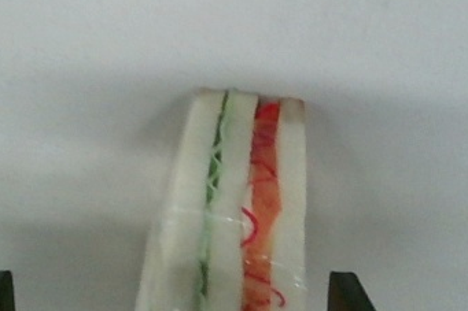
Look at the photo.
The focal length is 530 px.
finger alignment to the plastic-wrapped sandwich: 1.3 cm right; 0.7 cm down
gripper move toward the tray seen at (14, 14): 7.1 cm left; 8.1 cm up; 7.2 cm forward
